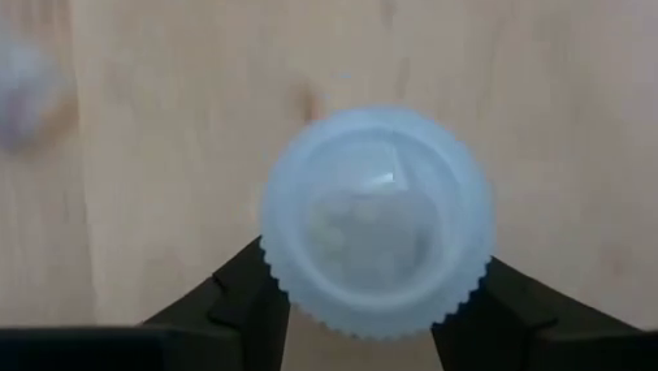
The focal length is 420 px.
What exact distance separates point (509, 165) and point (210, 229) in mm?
92

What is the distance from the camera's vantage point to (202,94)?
0.14m

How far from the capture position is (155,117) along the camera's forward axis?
0.14m

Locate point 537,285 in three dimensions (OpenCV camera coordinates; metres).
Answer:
(0.035, 0.017, 0.073)

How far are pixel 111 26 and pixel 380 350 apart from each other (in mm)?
143

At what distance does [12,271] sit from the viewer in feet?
0.41

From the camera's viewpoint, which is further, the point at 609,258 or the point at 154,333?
the point at 609,258

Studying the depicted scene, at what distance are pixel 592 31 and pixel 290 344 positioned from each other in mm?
138

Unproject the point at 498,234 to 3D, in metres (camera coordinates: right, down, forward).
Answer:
(0.048, 0.014, 0.122)

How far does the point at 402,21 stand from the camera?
5.63 inches

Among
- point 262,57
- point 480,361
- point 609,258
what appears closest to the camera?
point 480,361

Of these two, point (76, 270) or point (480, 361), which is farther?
point (76, 270)

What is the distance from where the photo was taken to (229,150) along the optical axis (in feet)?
0.44

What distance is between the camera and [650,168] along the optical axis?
0.412 ft

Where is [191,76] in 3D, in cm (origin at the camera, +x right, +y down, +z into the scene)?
(-4.7, -3.8, 14.1)

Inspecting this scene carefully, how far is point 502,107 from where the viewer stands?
13.3cm

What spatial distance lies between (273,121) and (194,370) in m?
0.10

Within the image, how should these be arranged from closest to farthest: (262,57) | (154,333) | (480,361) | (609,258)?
(154,333), (480,361), (609,258), (262,57)

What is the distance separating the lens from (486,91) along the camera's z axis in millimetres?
134

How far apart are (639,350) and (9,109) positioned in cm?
17.8

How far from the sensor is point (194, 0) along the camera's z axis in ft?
0.49

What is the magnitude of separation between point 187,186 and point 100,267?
35 millimetres
